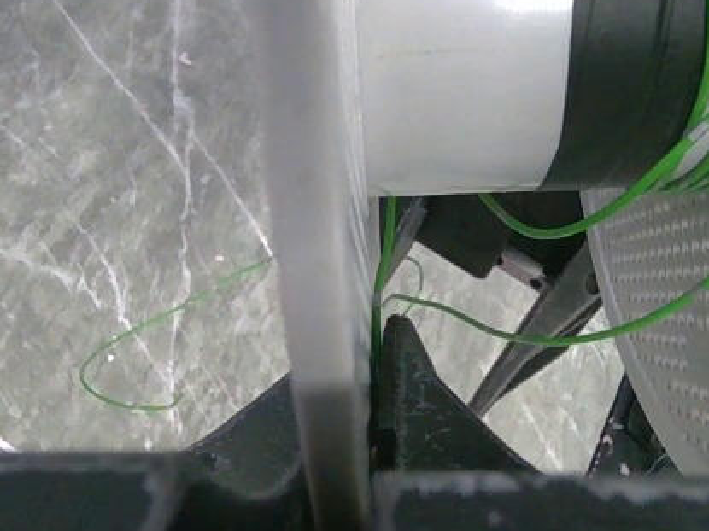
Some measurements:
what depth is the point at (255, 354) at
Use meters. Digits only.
0.494
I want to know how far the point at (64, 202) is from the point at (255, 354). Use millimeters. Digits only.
151
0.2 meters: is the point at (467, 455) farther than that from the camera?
No.
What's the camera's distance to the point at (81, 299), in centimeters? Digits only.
45.0
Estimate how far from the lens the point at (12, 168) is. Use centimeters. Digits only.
44.7
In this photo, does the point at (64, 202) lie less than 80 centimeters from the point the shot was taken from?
Yes.
